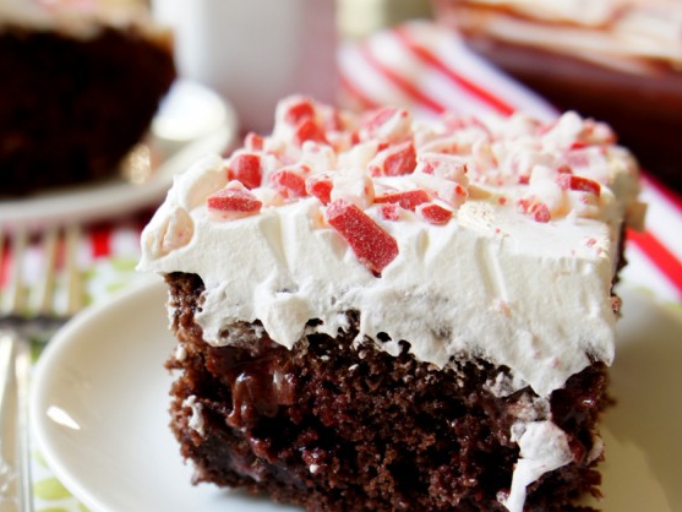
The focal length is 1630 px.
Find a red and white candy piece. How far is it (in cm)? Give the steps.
Location: (363, 235)
Edges: (331, 203), (389, 262)
Apparent span = √((389 − 331)² + (262 − 203)²) = 83 px
True span ≈ 1.3 cm
Depth = focal length × true span / apparent span = 1630 × 1.3 / 83 = 25.5 cm
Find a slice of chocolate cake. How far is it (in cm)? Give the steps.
Location: (402, 319)
Edges: (141, 267), (611, 341)
Apparent span = √((611 − 141)² + (341 − 267)²) = 476 px
True span ≈ 7.7 cm
Depth = focal length × true span / apparent span = 1630 × 7.7 / 476 = 26.4 cm
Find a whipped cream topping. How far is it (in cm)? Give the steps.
Location: (415, 240)
Edges: (154, 214), (614, 262)
Apparent span = √((614 − 154)² + (262 − 214)²) = 462 px
True span ≈ 7.4 cm
Depth = focal length × true span / apparent span = 1630 × 7.4 / 462 = 26.1 cm
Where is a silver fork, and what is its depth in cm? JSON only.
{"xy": [3, 464], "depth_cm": 28.5}
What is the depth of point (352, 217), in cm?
25.7
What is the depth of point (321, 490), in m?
0.273
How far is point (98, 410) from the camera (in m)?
0.298
